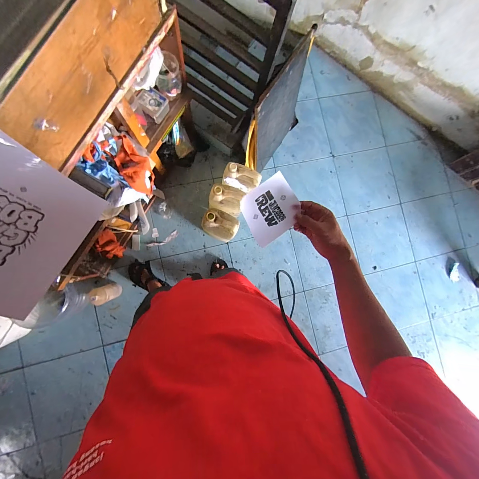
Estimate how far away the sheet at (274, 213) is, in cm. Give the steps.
Edge pixels: (247, 225), (294, 192)
Physical size ≈ 12.0 cm
Apparent size = √((294 - 247)² + (225 - 192)²) = 57 px
Focal length ≈ 230 px
Depth = focal length · physical size / apparent size = 230 · 12.0 / 57 = 48.4 cm
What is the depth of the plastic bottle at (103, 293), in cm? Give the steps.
Edge pixels: (88, 299), (122, 288)
Physical size ≈ 18.4 cm
Apparent size = √((122 - 88)² + (299 - 288)²) = 36 px
Depth = focal length · physical size / apparent size = 230 · 18.4 / 36 = 117.6 cm
